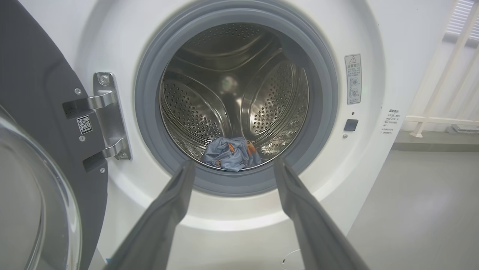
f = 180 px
After a quarter turn to the left, which edge would the metal hinge be closer to, the top or bottom?
a) top
b) bottom

b

With columns numbered from the right edge, is the column shift that would bring the metal hinge to the centre positive or negative?
a) positive
b) negative

b

